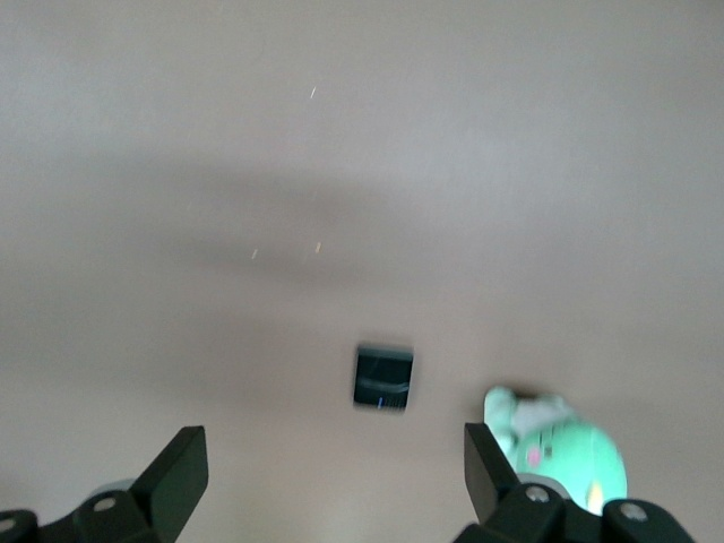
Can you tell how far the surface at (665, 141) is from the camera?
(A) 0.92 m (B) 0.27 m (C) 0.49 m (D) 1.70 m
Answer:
C
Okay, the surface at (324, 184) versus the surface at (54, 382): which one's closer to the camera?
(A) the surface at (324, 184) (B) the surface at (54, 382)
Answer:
A
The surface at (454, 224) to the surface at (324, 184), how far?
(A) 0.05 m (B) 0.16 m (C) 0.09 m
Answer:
B
